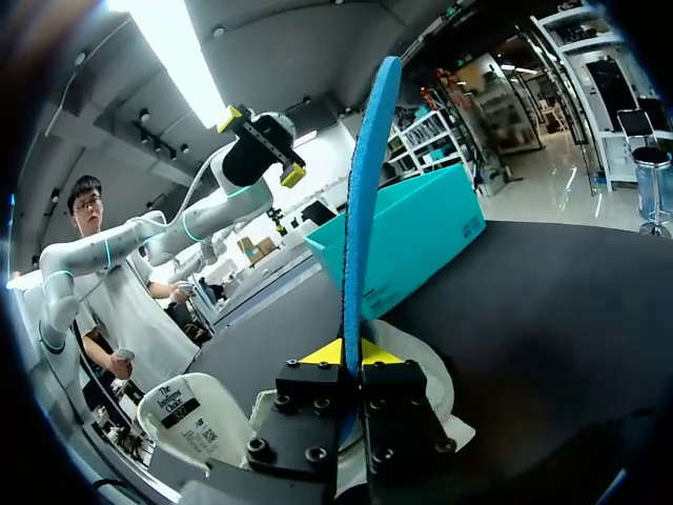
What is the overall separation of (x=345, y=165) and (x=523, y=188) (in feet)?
12.114

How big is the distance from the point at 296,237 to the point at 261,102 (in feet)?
10.732

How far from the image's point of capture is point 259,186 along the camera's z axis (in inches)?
17.47

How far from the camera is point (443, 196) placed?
0.342 meters

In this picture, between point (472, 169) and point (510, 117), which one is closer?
point (472, 169)

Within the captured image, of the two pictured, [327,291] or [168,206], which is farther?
[168,206]

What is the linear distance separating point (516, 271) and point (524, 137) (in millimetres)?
5378

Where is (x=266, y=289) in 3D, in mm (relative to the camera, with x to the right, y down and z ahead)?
(-476, 169, 1143)

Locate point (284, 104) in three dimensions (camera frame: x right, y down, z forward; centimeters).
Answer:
(-147.3, -330.5, 373.5)

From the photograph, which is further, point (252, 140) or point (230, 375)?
point (230, 375)

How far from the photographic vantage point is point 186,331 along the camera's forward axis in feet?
5.327

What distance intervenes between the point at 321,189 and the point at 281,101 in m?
2.185

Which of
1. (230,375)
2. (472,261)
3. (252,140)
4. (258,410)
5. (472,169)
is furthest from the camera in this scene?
(472,169)

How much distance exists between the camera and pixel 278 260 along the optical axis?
1819 millimetres

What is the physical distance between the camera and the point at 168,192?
11.545ft

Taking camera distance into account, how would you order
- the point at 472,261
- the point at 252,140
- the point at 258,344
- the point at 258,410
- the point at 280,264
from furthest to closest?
the point at 280,264 → the point at 258,344 → the point at 472,261 → the point at 252,140 → the point at 258,410

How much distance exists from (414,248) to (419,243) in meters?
0.011

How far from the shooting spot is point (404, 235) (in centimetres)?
33.0

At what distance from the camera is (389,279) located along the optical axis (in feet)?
1.098

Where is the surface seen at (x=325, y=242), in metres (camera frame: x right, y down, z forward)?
(-0.083, -0.050, 0.662)

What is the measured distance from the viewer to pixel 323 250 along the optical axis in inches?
11.77

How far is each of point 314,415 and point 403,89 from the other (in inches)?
141.64

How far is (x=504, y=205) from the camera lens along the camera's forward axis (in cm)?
211.7
